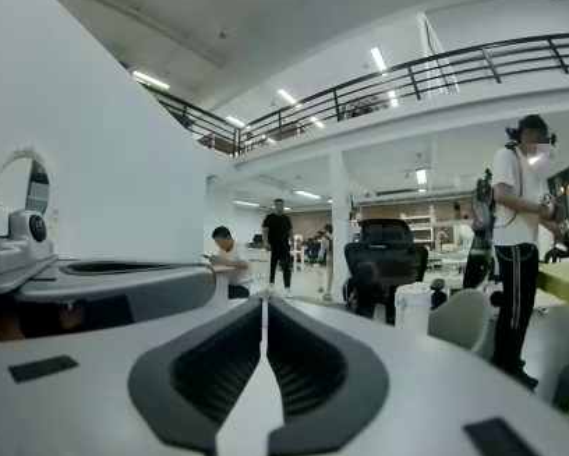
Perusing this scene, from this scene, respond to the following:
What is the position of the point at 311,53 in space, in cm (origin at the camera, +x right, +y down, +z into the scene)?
(72.1, -396.6, 388.2)

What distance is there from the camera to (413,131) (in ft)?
8.287

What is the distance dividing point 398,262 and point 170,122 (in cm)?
240.3

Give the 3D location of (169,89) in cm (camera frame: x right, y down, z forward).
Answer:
(-381.6, -454.2, 548.2)

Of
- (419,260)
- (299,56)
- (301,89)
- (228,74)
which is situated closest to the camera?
(419,260)

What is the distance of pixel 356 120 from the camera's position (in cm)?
289.4

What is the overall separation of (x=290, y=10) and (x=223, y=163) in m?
3.697

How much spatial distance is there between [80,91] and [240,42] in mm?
4448

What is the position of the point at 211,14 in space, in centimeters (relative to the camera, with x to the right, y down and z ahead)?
(-151.5, -459.9, 302.4)

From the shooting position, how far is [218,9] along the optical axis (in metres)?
2.897

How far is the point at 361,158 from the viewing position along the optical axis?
11.326 ft

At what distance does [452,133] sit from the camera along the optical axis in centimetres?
237.5

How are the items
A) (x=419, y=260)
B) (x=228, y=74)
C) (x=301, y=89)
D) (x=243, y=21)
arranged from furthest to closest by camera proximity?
(x=301, y=89) → (x=228, y=74) → (x=243, y=21) → (x=419, y=260)

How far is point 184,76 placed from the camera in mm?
4926

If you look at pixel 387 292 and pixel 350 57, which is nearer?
pixel 387 292

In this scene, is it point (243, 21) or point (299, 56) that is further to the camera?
point (299, 56)

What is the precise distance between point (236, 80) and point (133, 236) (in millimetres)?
5550

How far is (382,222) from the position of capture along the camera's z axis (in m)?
1.224

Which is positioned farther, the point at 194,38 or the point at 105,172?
the point at 194,38

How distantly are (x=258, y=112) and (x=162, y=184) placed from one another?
20.855ft

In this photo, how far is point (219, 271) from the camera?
184.4cm

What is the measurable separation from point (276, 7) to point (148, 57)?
3.879 metres

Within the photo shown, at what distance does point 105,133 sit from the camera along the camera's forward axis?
1244 mm
